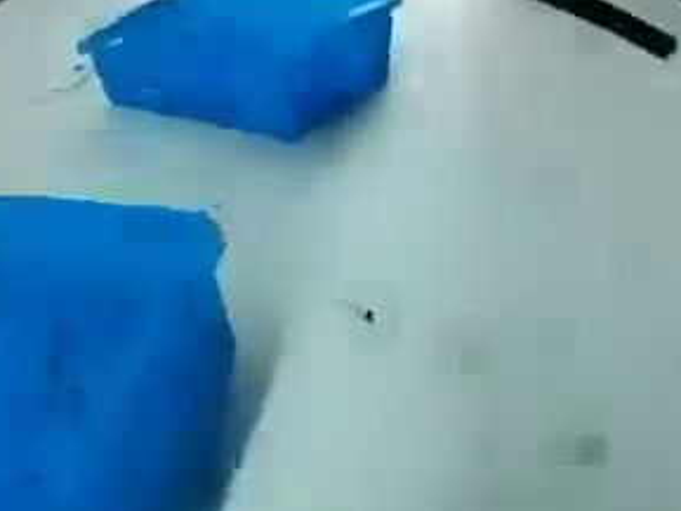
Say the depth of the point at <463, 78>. 30.5 cm
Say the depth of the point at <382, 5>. 26.2 cm
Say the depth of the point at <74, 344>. 17.8 cm
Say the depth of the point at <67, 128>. 30.0 cm
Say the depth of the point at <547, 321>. 18.1 cm
